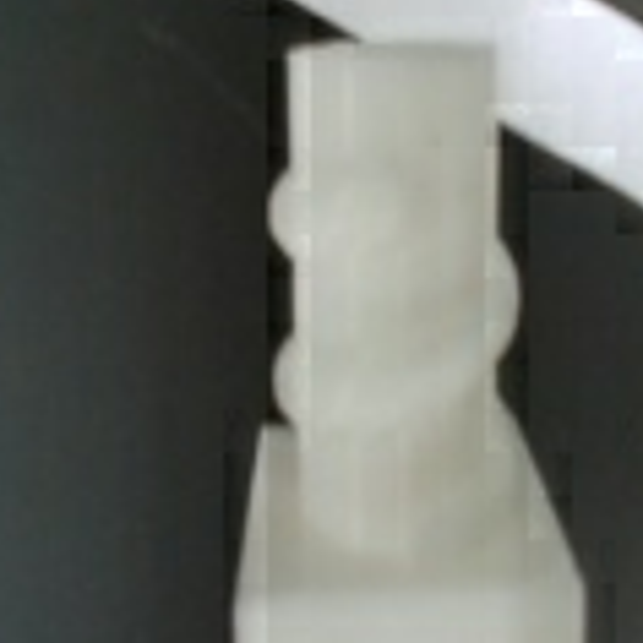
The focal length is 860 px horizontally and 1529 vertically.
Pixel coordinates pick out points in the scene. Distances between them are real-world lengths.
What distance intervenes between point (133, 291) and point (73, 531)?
0.83 inches

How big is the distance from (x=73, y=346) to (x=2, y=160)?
15 mm

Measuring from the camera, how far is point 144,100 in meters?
0.107

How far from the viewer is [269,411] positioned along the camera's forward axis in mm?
112

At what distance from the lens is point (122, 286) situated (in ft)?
0.364

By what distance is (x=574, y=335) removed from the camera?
0.107m

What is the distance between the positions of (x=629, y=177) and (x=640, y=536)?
0.088 ft

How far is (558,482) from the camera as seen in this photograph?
0.110 metres

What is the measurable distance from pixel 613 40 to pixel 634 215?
12mm

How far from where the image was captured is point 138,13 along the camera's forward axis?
10.6 cm

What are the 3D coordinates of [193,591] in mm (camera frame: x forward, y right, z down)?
(117, -17, 21)

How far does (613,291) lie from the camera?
4.15 inches

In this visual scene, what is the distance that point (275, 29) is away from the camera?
0.342 ft

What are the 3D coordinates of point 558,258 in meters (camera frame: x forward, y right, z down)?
(0.105, 0.029, -0.004)

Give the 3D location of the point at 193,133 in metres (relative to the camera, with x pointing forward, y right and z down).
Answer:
(0.107, -0.016, -0.013)

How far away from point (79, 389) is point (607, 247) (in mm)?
68

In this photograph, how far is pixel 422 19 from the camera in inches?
4.02

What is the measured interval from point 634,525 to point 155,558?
0.208 feet
